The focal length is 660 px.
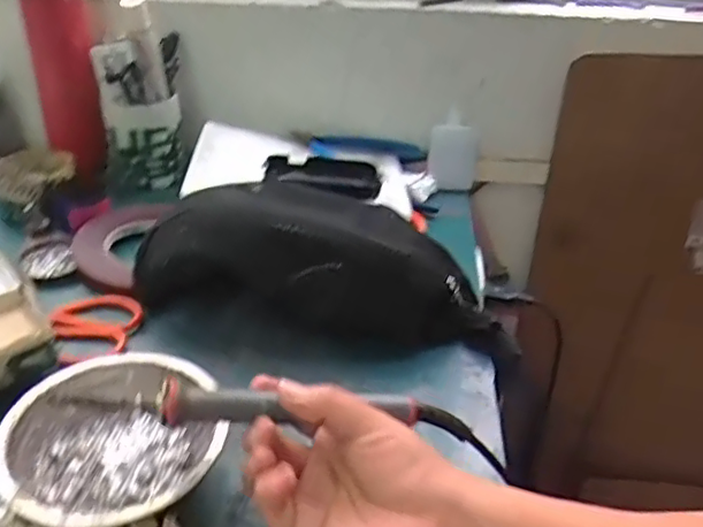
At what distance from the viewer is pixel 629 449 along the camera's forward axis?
0.952m

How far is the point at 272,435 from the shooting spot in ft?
1.128

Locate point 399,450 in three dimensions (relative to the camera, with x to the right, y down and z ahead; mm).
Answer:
(24, 92, 328)

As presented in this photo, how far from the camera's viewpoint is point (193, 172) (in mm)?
616

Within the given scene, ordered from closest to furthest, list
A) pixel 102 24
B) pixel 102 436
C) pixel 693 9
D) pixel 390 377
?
pixel 102 436
pixel 390 377
pixel 693 9
pixel 102 24

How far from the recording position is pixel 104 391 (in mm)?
418

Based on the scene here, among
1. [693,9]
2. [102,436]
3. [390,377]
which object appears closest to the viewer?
[102,436]

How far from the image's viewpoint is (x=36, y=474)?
1.245 feet

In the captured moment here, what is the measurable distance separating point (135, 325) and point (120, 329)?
0.021 metres

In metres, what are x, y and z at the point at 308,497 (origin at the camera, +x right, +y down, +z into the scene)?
(-0.023, 0.124, 0.348)

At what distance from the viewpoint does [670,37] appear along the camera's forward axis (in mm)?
606

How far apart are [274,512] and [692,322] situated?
26.09 inches

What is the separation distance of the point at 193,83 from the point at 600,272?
1.696 ft

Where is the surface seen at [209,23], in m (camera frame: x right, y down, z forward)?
(-0.151, -0.256, 0.696)

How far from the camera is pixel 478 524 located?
31.5 cm

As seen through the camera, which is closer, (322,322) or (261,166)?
(322,322)

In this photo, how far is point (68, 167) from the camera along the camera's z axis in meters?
0.641

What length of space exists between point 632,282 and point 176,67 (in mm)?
562

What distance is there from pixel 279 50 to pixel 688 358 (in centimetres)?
62.5

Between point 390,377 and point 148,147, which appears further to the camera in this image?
point 148,147

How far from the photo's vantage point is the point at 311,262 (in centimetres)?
50.7

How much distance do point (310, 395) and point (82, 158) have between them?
48.1cm

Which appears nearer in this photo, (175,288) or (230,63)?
(175,288)
